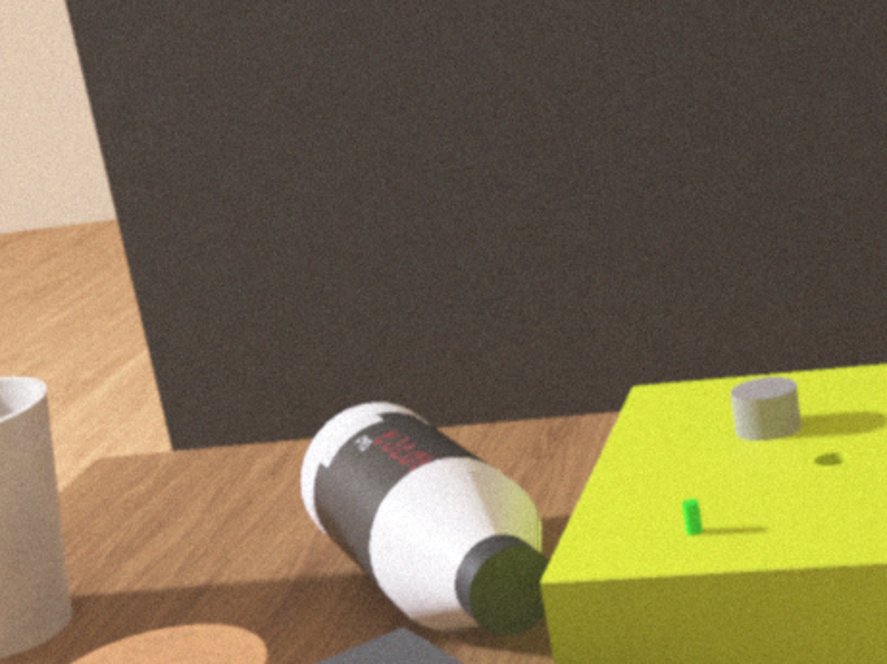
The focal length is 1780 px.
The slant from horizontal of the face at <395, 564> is 82°.
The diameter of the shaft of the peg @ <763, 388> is 2 cm.
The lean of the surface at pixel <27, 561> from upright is 8°.
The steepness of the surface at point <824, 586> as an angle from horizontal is 90°.
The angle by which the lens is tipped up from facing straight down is 75°.
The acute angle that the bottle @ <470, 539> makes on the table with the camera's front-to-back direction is 18°.
